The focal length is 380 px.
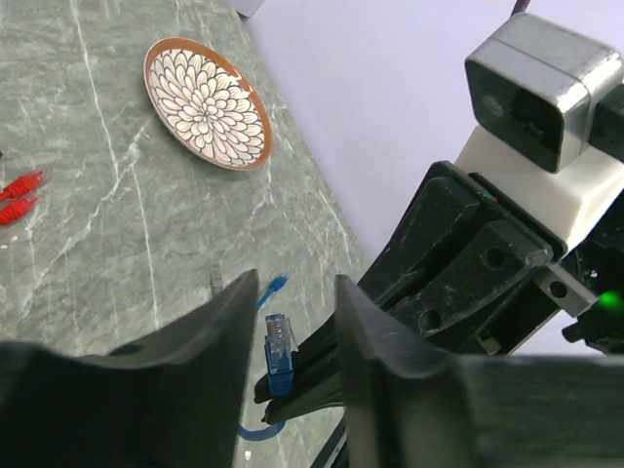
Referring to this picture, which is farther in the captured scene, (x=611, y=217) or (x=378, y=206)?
(x=378, y=206)

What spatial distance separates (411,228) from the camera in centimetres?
15.7

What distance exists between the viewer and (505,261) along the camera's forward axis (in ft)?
0.428

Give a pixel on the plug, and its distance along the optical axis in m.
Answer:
[280,343], 0.139 m

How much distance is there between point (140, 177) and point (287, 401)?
0.363 meters

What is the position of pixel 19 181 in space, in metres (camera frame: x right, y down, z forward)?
(-0.253, -0.048, 0.328)

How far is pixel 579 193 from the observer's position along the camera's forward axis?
5.12 inches

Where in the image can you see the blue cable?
(256, 434)

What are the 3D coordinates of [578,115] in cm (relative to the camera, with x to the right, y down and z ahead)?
(7.9, -3.6, 11.1)

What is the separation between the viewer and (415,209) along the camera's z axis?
15.7cm

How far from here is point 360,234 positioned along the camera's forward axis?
0.766m

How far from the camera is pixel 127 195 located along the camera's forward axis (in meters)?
0.414

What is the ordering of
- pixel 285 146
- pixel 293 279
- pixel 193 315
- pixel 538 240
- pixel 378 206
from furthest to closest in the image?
pixel 378 206 > pixel 285 146 > pixel 293 279 > pixel 538 240 > pixel 193 315

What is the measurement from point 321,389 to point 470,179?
4.16 inches

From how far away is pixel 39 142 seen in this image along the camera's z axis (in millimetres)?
365

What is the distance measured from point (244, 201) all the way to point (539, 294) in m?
0.449

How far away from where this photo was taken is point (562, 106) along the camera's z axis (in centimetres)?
10.8

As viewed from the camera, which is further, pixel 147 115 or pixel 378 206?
pixel 378 206

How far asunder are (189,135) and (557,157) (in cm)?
46.4
